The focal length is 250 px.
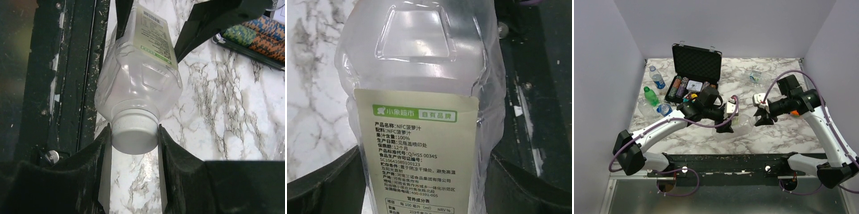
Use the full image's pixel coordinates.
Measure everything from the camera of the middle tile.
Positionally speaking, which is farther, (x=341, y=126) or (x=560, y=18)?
(x=560, y=18)

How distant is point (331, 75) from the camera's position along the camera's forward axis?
34.0 cm

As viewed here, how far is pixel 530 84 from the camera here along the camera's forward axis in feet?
1.22

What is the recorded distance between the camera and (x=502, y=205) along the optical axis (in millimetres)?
91

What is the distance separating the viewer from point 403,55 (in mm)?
93

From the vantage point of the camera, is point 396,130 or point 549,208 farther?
point 396,130

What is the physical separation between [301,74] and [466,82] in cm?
31.0

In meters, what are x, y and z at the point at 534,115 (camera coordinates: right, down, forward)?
(0.157, 0.013, 0.362)

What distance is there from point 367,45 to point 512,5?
36.9 centimetres

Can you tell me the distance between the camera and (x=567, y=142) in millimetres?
359

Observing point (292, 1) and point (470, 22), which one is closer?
point (470, 22)

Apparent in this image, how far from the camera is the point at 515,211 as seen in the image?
77mm

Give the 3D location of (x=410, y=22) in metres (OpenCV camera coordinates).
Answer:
(-0.007, -0.031, 0.094)

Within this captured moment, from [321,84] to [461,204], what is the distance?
0.919ft

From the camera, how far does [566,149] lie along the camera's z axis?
0.36 metres

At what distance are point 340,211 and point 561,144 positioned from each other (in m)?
0.35

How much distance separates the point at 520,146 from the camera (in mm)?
351
